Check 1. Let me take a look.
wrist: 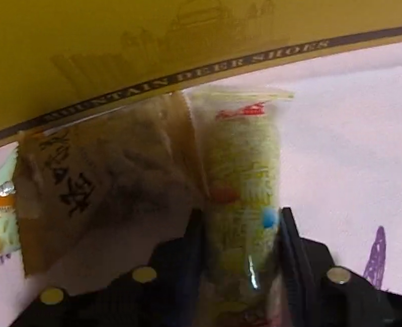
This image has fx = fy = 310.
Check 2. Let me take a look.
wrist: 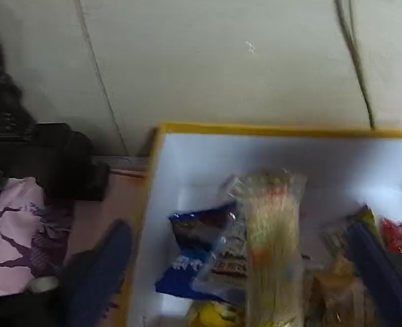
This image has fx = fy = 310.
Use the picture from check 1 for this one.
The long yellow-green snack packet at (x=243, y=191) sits 10.8cm from the camera.
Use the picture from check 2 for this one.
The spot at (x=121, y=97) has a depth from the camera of 37.5cm.
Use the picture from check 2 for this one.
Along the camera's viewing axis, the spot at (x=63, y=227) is 38.8cm out.
